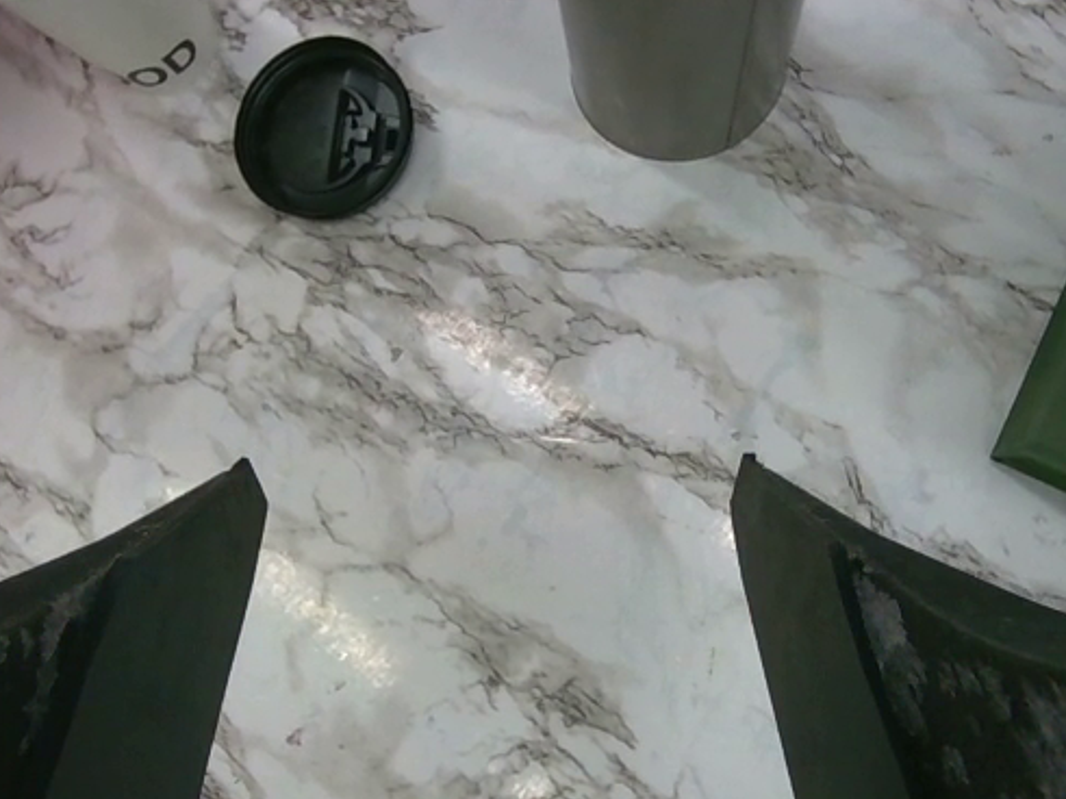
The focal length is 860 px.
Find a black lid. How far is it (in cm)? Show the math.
Pixel: (322, 135)
Edge pixels: (258, 195), (387, 66)
Span in the image = √((387 - 258)² + (195 - 66)²) = 182 px
Real span ≈ 9.1 cm
Depth = focal length · real span / span in the image = 860 · 9.1 / 182 = 43.0 cm
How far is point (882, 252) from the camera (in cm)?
39.1
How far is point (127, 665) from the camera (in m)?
0.100
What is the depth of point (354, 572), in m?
0.400
